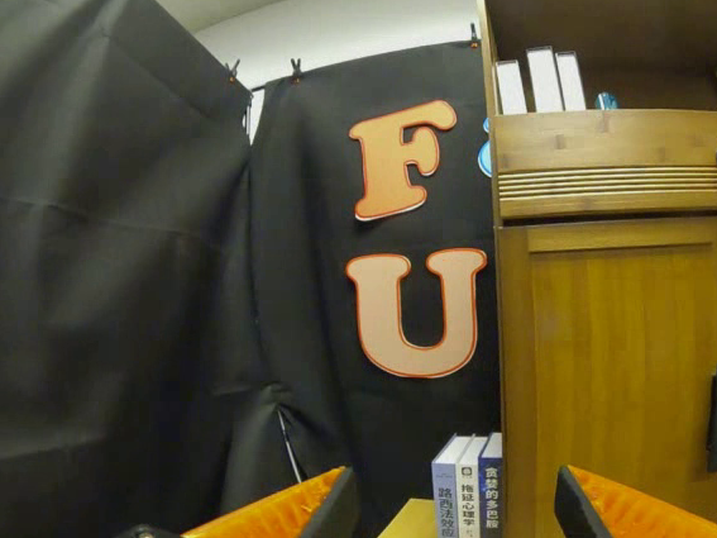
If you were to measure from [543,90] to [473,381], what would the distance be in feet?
2.317

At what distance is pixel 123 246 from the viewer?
25.91 inches

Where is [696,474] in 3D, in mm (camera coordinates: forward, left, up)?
(278, -359, -273)

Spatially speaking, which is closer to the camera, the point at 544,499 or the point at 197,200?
the point at 544,499

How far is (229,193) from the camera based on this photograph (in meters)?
1.040

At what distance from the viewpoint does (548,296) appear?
15.15 inches

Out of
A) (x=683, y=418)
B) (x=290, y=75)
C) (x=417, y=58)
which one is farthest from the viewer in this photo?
(x=290, y=75)

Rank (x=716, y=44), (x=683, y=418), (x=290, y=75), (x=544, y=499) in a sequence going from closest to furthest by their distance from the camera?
1. (x=683, y=418)
2. (x=544, y=499)
3. (x=716, y=44)
4. (x=290, y=75)

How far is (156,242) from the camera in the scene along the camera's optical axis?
29.51 inches

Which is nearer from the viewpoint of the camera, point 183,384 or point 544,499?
point 544,499

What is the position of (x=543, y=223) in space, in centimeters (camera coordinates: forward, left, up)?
(40.3, -19.8, 5.8)

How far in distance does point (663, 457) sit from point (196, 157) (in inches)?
43.40

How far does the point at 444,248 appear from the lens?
0.904 meters

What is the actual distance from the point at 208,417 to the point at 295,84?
3.724 ft

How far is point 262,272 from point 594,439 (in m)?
0.916

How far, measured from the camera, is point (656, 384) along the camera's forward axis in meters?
0.320

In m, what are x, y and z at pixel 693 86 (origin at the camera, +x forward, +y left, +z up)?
(0.622, -0.759, 0.521)

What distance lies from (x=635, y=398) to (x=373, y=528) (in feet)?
3.226

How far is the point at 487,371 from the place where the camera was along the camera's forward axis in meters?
0.853

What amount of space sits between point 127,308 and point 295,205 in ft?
1.902

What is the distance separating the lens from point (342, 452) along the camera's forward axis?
3.242ft

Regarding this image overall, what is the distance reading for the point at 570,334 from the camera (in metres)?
0.369
